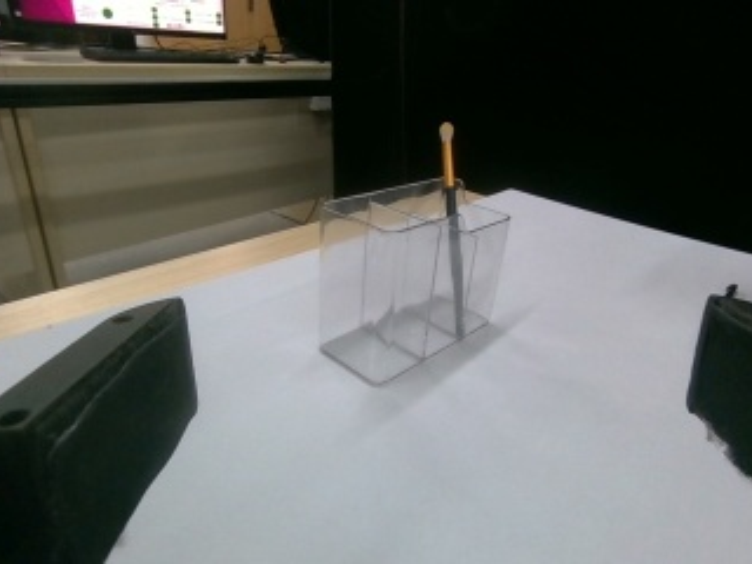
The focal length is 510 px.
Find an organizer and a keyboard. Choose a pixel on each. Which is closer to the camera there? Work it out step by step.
Organizer: at (410, 259), depth ≈ 28.3 cm
Keyboard: at (219, 57), depth ≈ 158.1 cm
Comparison: 28.3 < 158.1
Closer to the camera: organizer
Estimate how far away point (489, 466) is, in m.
0.258
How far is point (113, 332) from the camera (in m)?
0.071
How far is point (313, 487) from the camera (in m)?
0.237
